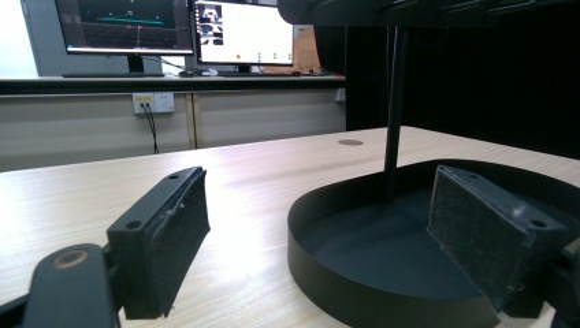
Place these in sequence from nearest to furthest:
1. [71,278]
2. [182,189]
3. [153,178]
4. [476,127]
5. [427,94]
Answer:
[71,278] < [182,189] < [153,178] < [476,127] < [427,94]

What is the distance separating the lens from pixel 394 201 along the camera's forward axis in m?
0.313

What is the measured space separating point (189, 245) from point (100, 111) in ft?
4.404

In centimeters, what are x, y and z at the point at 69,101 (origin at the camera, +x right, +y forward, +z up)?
(-84.7, 112.8, 24.0)

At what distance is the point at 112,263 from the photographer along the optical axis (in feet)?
0.223

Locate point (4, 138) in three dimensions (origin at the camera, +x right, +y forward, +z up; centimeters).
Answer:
(-103.6, 107.1, 9.3)

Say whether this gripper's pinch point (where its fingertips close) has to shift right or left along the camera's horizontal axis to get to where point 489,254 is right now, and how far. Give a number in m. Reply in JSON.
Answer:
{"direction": "right", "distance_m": 0.034}

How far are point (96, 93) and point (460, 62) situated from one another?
1370 millimetres

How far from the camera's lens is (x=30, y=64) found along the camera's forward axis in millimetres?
1754

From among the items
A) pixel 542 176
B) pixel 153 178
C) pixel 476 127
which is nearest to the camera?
pixel 542 176

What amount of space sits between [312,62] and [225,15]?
586 millimetres

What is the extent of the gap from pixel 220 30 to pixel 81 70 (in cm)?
99.7

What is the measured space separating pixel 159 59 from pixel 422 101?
1365 millimetres

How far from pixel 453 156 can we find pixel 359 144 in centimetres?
16.1

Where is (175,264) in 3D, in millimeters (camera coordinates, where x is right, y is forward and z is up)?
(-30, 79, -27)

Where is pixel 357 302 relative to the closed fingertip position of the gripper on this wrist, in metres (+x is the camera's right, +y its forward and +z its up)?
(0.026, 0.044, -0.066)

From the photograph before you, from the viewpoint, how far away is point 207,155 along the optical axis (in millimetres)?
495

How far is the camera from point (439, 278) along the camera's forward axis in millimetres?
198

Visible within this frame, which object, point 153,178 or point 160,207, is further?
point 153,178

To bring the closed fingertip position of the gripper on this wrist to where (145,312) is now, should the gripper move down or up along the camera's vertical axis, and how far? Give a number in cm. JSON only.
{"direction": "down", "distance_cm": 2.8}

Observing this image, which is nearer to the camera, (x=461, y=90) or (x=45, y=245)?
(x=45, y=245)

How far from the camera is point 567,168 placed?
0.449m

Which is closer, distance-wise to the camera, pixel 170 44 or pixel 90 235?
pixel 90 235

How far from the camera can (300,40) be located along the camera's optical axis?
183.2cm

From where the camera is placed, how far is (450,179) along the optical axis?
0.076 metres

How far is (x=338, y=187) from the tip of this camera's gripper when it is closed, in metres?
0.171

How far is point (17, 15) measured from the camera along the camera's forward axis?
1.669 meters
